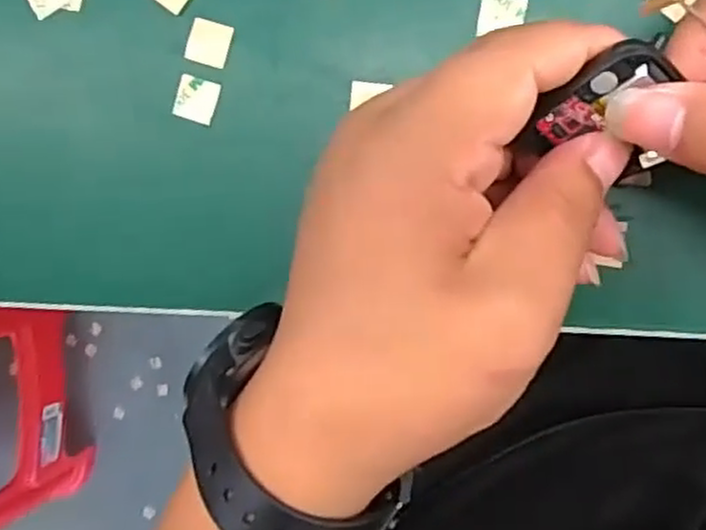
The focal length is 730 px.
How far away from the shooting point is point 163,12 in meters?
0.255

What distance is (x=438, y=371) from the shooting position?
17.3 centimetres

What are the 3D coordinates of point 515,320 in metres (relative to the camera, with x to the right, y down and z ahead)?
(0.039, 0.012, 0.176)

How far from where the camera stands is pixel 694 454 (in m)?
0.339

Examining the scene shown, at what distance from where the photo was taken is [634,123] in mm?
183

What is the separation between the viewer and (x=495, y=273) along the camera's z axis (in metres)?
0.175

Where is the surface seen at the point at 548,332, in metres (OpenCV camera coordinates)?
(0.049, 0.015, 0.182)

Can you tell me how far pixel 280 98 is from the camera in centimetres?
25.2

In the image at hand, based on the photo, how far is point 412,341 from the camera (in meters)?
0.169

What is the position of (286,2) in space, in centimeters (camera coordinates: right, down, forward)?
(-2.4, -9.4, 24.8)

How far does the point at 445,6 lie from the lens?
23.8 cm

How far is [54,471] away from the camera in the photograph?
39.34 inches
